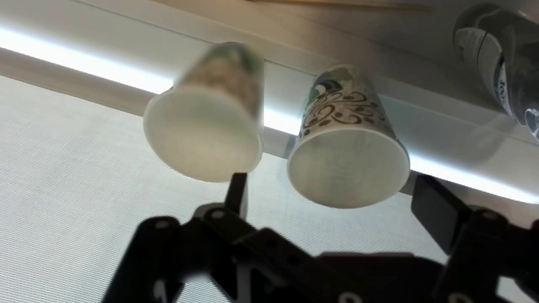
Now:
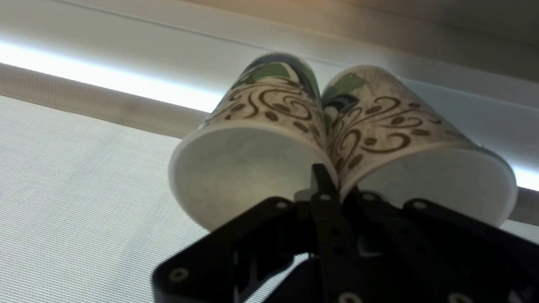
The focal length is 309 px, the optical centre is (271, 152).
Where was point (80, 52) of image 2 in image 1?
[73, 43]
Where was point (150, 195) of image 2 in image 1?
[139, 161]
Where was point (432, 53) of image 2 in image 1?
[363, 63]
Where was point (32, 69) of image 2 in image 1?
[27, 54]
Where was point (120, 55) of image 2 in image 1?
[110, 48]
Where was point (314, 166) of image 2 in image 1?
moved
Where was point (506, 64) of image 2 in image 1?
[417, 75]
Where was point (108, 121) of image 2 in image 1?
[100, 103]
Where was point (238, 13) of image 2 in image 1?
[214, 21]
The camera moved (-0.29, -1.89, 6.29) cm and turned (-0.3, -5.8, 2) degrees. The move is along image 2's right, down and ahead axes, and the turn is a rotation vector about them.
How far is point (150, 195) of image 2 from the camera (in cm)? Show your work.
Match in image 1: (139, 161)
Lens distortion: small
With the camera's turn undone = (139, 161) rotated by (0.3, 5.8, -2) degrees = (175, 163)
Shift in y = 163 - 195 = -32 px
Pixels from centre = 163 - 152 = 11 px
Depth = (focal length * move down - pixels from centre * move ahead) / shift = (309 * (-1.89) - 11 * 6.29) / (-32) = (-584.01 - 69.19) / (-32) = -653.2 / (-32) = 20.4 cm
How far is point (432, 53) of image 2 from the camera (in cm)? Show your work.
Match in image 1: (363, 63)
Lens distortion: small
With the camera's turn undone = (363, 63) rotated by (0.3, 5.8, -2) degrees = (395, 54)
Shift in x = 395 - 432 = -37 px
Pixels from centre = 395 - 271 = 124 px
Depth = (focal length * move right - pixels from centre * move ahead) / shift = (309 * (-0.29) - 124 * 6.29) / (-37) = (-89.61 - 779.96) / (-37) = -869.57 / (-37) = 23.5 cm
